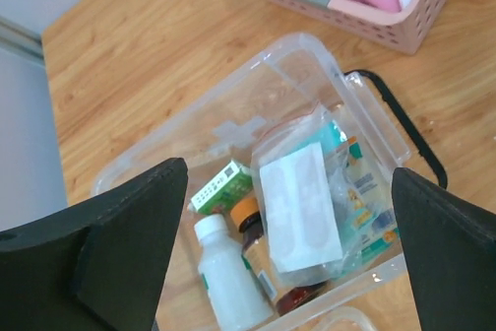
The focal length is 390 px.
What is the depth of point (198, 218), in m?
0.386
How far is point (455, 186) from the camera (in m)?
0.310
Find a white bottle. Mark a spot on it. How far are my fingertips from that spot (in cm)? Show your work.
Where the fingertips would meet: at (287, 171), depth ≈ 14.9 cm
White bottle: at (240, 306), depth ≈ 30.8 cm
Ahead = object depth - fingertip depth = 30.8 - 14.9 = 15.9 cm
Right of the fingertips ≈ -3.9 cm
Down from the fingertips ≈ 12.9 cm
Total distance = sqrt(ahead^2 + right^2 + down^2) = sqrt(15.9^2 + (-3.9)^2 + 12.9^2) = 20.8 cm
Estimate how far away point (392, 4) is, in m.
0.300
